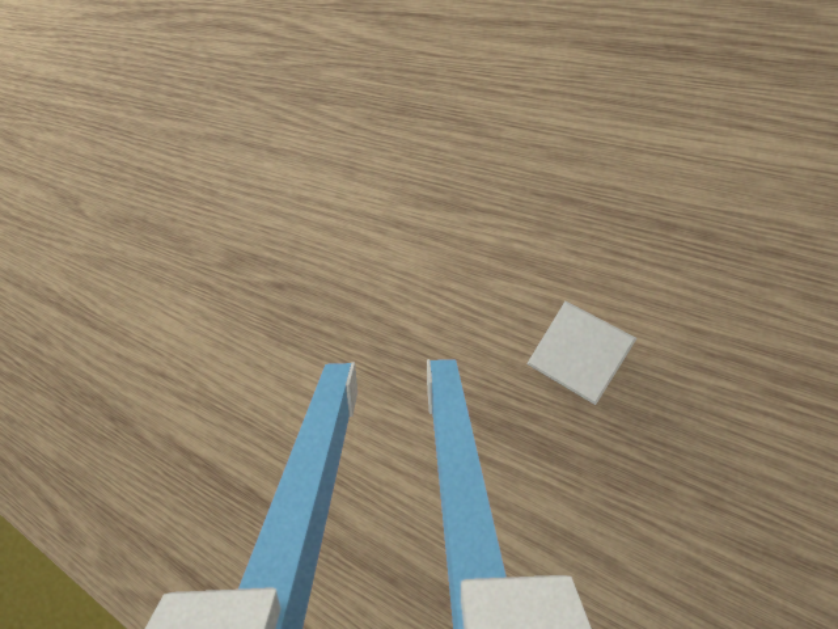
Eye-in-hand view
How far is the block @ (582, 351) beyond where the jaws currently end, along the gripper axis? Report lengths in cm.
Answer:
1.1cm.
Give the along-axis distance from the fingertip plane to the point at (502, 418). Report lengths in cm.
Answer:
4.2cm.
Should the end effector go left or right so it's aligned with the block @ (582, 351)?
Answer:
Right.
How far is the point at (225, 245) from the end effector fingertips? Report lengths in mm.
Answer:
212mm.
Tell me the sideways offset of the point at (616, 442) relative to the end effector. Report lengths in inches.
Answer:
4.6in to the right.
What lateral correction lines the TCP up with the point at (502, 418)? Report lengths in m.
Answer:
0.061m to the right.
